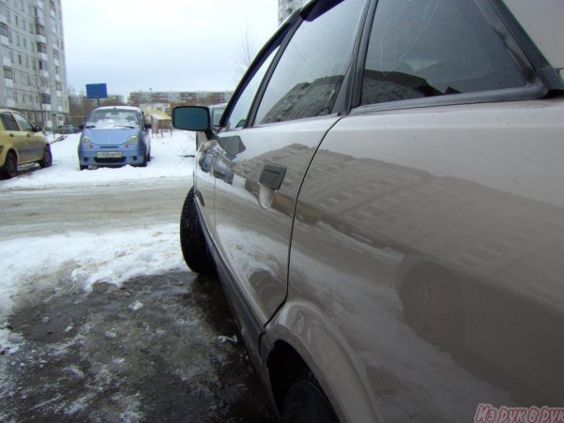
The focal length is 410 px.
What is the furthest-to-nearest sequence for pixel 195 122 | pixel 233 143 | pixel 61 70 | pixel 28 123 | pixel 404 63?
pixel 61 70
pixel 28 123
pixel 195 122
pixel 233 143
pixel 404 63

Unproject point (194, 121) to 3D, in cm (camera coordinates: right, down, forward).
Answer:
(-65, -67, 300)

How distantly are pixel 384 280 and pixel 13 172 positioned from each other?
433 inches

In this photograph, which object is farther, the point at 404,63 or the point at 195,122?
the point at 195,122

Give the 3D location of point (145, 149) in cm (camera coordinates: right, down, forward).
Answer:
(-388, -177, 1156)

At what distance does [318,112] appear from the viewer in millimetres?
1388

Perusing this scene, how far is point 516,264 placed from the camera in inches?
21.6

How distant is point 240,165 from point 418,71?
3.03 feet

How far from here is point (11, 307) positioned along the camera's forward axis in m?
3.01

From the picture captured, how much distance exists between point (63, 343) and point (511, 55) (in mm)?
2815

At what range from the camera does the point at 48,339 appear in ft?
8.63

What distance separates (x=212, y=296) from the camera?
10.7 ft

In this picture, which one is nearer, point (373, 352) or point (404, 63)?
point (373, 352)

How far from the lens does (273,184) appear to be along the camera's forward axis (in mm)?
1284

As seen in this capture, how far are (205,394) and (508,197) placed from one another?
194cm

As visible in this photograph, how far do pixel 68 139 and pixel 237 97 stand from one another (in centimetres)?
2392

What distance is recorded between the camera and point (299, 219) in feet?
3.52

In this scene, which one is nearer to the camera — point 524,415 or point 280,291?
point 524,415

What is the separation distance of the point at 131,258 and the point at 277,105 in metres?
2.73

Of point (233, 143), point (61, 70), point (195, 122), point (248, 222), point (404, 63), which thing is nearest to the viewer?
point (404, 63)

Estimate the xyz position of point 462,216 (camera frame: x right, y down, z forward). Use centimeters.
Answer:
(28, 1, 63)

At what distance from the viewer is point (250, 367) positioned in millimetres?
2341

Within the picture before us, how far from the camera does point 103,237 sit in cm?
457
